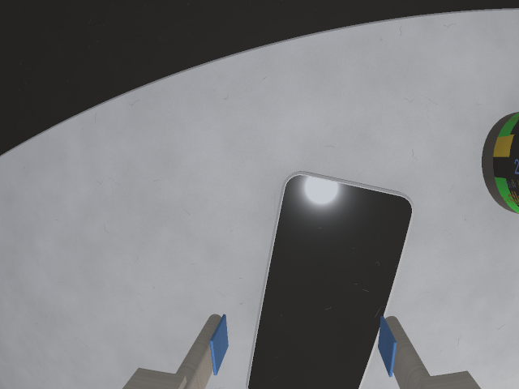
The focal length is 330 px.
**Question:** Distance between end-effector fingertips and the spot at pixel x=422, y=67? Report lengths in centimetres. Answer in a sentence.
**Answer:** The separation between the fingertips and the spot at pixel x=422, y=67 measures 16.0 centimeters.

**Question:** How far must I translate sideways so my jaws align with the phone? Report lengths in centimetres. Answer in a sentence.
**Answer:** Laterally, the phone lies away from the gripper tips by 1.4 centimeters to the right.

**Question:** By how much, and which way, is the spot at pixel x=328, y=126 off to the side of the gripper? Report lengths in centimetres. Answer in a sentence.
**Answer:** The lateral move that lines the hand up with the spot at pixel x=328, y=126 is 1.4 centimeters to the right.

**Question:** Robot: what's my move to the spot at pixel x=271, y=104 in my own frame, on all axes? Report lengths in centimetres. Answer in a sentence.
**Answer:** My fingers reach the spot at pixel x=271, y=104 once I move 1.8 centimeters to the left, 11.0 centimeters up and 5.5 centimeters forward.

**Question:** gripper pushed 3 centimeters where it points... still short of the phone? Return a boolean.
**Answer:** True

